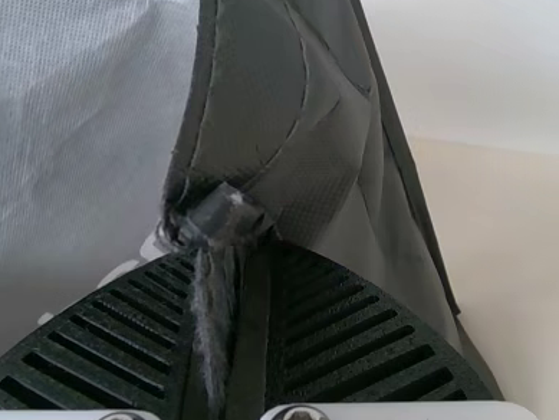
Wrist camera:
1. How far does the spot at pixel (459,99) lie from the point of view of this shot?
47.8 cm
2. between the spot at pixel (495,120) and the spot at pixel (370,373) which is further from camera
the spot at pixel (495,120)
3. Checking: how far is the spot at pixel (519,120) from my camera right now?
46.5 cm
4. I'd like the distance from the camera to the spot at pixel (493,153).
50.6 cm
